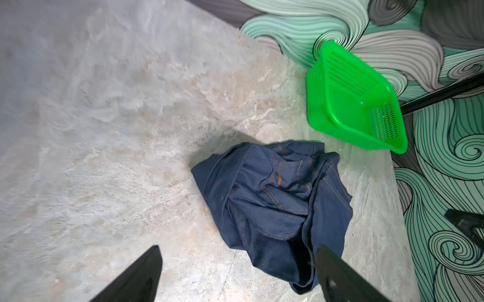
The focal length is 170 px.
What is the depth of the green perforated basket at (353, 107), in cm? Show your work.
Real span ≈ 37.1 cm
Edge pixels: (306, 76), (403, 125)
Span in pixels = √((403 − 306)² + (125 − 76)²) = 109 px
Distance from the camera = focal length × real span / span in pixels = 170 × 37.1 / 109 = 57.9 cm
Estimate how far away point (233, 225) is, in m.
0.309
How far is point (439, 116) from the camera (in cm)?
64.1
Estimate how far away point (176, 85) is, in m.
0.357
